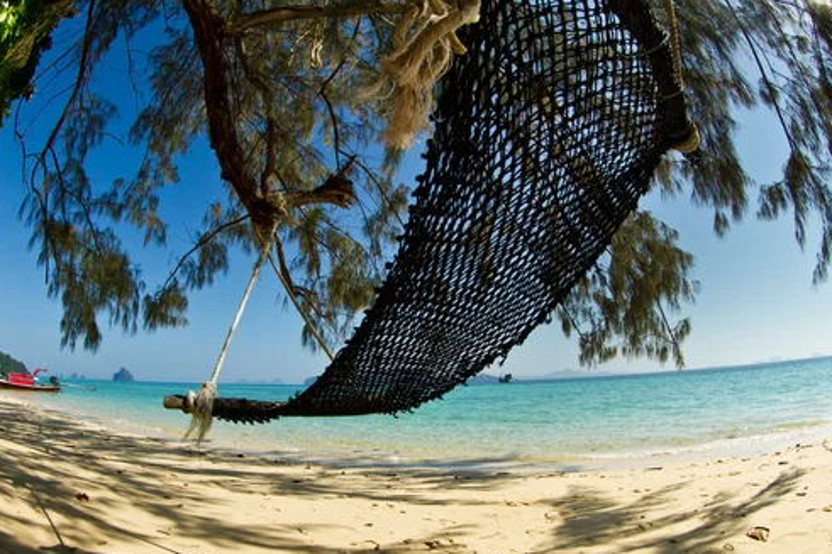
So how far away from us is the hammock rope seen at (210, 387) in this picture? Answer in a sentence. Its depth is about 2.78 meters.
